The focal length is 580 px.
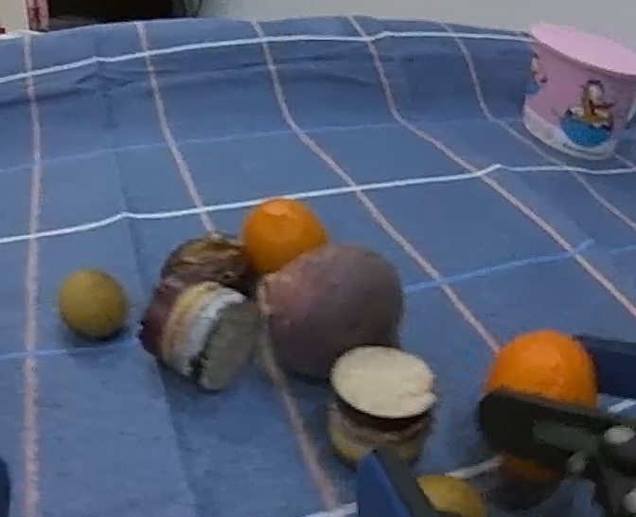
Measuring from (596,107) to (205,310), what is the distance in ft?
1.19

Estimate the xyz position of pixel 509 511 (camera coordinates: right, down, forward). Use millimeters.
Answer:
(65, 77, 165)

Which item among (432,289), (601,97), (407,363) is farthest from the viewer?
(601,97)

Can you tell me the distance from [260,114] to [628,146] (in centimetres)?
31.9

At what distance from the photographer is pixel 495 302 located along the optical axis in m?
0.25

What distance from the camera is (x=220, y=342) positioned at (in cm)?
18.7

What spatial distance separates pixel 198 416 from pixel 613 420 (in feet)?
0.43

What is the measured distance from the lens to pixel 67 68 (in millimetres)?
379

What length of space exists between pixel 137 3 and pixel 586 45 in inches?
60.60

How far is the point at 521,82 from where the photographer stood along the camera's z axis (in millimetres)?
490

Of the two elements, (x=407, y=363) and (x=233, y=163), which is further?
(x=233, y=163)

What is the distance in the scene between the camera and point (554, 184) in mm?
369

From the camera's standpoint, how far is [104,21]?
1.73 metres

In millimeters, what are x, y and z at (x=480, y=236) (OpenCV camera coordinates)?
(87, -13, 299)

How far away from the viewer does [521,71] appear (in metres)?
0.49

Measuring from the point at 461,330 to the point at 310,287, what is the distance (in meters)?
0.08

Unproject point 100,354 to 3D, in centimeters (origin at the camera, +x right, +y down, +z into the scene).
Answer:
(-8.1, 3.6, 20.4)

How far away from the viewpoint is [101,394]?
0.616 feet

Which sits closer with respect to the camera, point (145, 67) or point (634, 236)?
point (634, 236)

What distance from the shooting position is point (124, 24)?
0.41 metres

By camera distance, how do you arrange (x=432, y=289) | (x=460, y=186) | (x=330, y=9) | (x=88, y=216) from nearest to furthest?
(x=432, y=289) → (x=88, y=216) → (x=460, y=186) → (x=330, y=9)

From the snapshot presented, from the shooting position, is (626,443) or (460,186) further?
(460,186)

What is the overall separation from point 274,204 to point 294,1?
135.0 cm
